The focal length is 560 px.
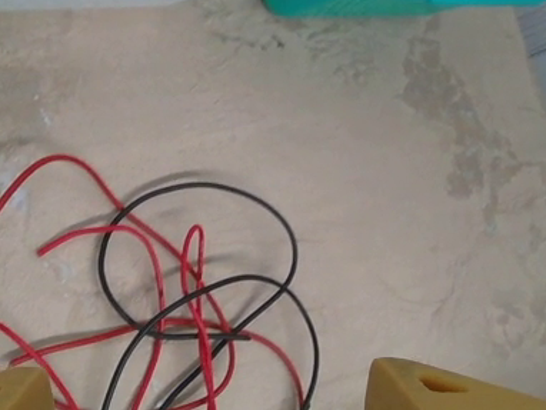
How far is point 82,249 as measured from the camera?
0.900 ft

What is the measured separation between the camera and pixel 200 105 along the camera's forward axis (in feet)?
1.112

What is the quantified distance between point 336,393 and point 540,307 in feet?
0.876

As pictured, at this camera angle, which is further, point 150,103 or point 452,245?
point 452,245

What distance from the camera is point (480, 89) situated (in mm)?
554

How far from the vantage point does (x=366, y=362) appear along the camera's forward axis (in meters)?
0.387

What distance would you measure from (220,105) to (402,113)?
0.181m

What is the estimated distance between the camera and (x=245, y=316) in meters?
0.330

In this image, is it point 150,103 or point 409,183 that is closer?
point 150,103

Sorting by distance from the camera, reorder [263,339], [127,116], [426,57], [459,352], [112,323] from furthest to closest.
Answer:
[426,57], [459,352], [263,339], [127,116], [112,323]

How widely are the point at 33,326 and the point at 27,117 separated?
0.103m

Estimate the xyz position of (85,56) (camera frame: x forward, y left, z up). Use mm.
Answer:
(295, 104, 82)

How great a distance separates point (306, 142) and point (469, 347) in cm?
21.4

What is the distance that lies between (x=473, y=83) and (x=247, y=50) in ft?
0.883

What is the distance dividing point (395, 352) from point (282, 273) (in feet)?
0.365

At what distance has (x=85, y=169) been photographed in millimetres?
283

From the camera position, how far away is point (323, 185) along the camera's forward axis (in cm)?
39.3

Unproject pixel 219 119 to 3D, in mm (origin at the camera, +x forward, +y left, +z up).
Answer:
(346, 34, 54)

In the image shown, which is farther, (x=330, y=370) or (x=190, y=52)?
(x=330, y=370)

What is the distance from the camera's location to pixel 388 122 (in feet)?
1.485

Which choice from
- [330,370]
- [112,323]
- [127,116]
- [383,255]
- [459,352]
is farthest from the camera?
[459,352]

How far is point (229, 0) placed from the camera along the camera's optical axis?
371 millimetres

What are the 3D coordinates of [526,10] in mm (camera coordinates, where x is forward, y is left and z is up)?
(691, -298, 231)
